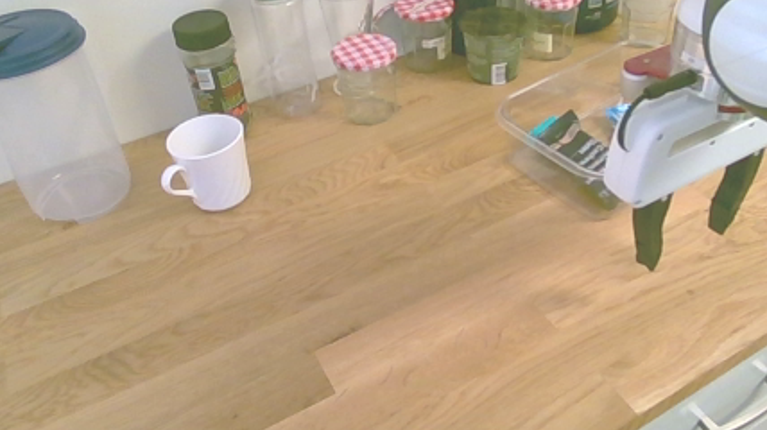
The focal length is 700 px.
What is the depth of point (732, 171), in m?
0.61
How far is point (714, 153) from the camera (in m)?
0.54
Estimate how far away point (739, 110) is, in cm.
51.4
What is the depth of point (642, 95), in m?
0.49
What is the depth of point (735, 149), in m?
0.56
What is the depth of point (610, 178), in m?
0.53
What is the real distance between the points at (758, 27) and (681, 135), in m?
0.17
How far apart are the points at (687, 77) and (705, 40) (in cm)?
3.1
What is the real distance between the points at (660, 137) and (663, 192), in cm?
6.0
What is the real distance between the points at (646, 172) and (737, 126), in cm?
9.5
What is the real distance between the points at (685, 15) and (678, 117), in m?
0.07
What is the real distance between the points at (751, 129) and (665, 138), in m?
0.10
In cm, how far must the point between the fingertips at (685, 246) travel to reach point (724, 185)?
6.4
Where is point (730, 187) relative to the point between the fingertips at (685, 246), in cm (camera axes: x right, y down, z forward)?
3.3, -5.4, -1.5
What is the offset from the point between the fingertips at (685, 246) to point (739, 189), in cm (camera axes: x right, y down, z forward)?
3.7, -5.3, -2.4
